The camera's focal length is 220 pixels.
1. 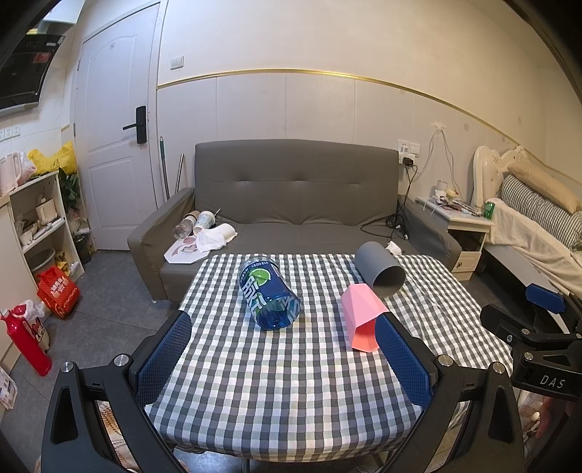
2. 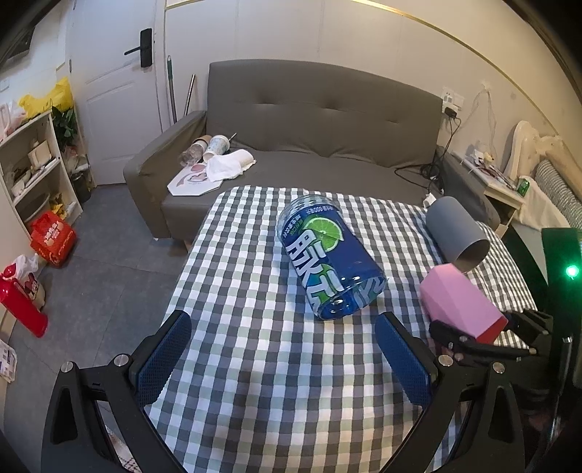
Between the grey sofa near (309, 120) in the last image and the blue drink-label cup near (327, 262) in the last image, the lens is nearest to the blue drink-label cup.
